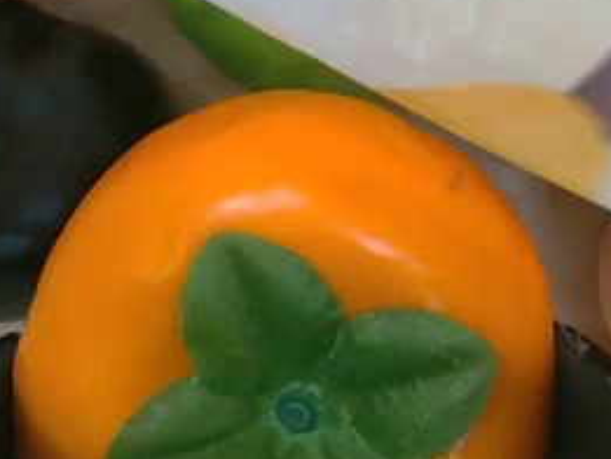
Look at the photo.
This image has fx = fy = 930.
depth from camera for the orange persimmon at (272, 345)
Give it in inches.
Approximately 4.4 in.
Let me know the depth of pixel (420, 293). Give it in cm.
Somewhere near 11.4 cm.
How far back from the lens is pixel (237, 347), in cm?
About 11.2 cm from the camera.
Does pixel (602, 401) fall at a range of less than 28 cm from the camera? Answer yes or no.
Yes.
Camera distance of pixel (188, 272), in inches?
Somewhere near 4.5 in.
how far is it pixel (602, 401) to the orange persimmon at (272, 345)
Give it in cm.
Just about 4.1 cm.
